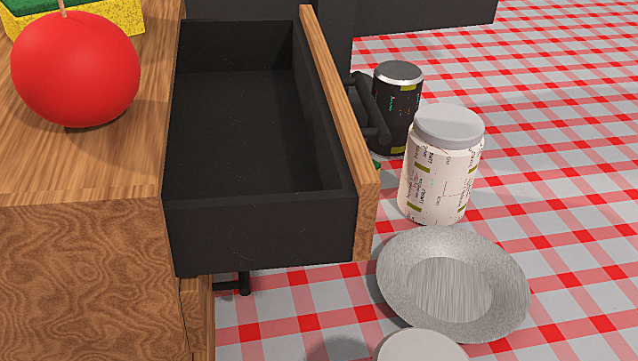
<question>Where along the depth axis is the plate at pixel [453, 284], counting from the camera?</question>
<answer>0.570 m.</answer>
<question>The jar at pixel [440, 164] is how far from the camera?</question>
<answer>0.580 m.</answer>
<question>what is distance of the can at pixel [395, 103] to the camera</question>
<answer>0.691 m.</answer>
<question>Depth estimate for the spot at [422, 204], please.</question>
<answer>0.622 m.</answer>
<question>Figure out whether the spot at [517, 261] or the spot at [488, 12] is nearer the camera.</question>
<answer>The spot at [517, 261].</answer>
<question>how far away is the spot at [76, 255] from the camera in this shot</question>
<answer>0.293 m.</answer>
